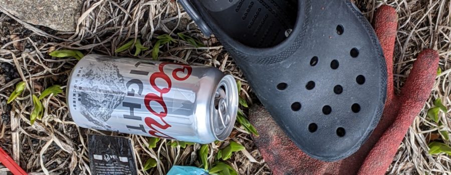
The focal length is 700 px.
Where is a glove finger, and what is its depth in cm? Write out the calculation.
Location: (387, 40)
Edge pixels: (384, 5), (390, 99)
Size in pixels = sqrt((390 - 384)^2 + (99 - 5)^2) = 94 px
True size: about 7.1 cm
Distance from the camera = focal length * true size / size in pixels = 700 * 7.1 / 94 = 52.9 cm
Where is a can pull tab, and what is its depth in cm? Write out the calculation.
Location: (223, 112)
Edge pixels: (221, 98), (226, 127)
Size in pixels = sqrt((226 - 221)^2 + (127 - 98)^2) = 29 px
True size: about 2.1 cm
Distance from the camera = focal length * true size / size in pixels = 700 * 2.1 / 29 = 50.7 cm
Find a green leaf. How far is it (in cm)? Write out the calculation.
Location: (67, 53)
Edge pixels: (48, 53), (84, 55)
Size in pixels = sqrt((84 - 48)^2 + (55 - 53)^2) = 36 px
True size: about 2.7 cm
Distance from the camera = focal length * true size / size in pixels = 700 * 2.7 / 36 = 52.5 cm
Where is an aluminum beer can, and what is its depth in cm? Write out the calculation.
Location: (152, 98)
Edge pixels: (68, 87), (236, 108)
Size in pixels = sqrt((236 - 68)^2 + (108 - 87)^2) = 169 px
True size: about 11.7 cm
Distance from the camera = focal length * true size / size in pixels = 700 * 11.7 / 169 = 48.5 cm
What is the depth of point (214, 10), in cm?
53.3
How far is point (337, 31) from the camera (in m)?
0.516
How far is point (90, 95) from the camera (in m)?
0.486
